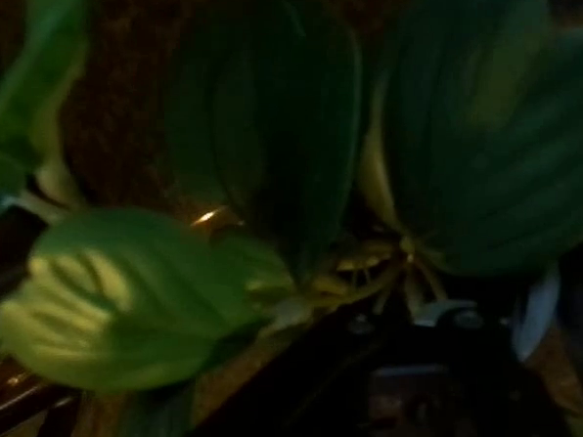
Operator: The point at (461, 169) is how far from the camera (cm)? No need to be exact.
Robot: Roughly 14cm.
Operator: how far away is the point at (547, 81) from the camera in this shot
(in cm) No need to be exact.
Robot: 13cm or so.
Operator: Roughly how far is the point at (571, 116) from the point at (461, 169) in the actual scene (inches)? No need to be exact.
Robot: Best guess: 1in.
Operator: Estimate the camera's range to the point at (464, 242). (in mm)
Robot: Estimated at 141mm.
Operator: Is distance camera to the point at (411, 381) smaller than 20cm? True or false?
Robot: True
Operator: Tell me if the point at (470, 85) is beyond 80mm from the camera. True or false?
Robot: True
